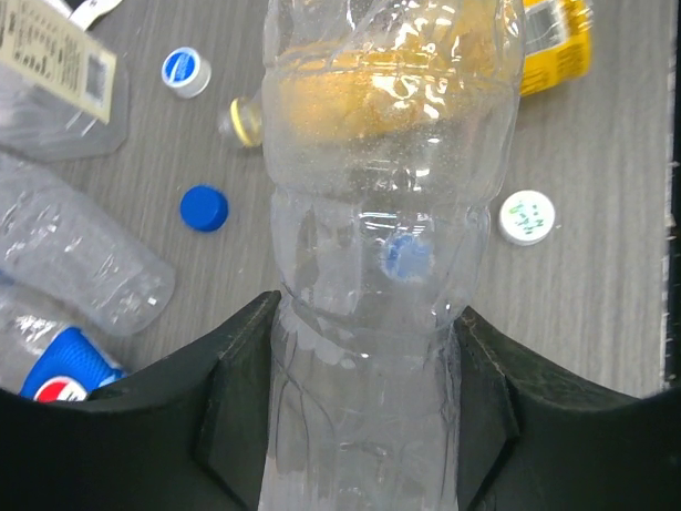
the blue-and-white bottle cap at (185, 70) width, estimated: 33 millimetres
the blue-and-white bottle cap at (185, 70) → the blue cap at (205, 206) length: 101 millimetres
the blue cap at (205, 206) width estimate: 32 millimetres
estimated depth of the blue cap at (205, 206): 313 millimetres
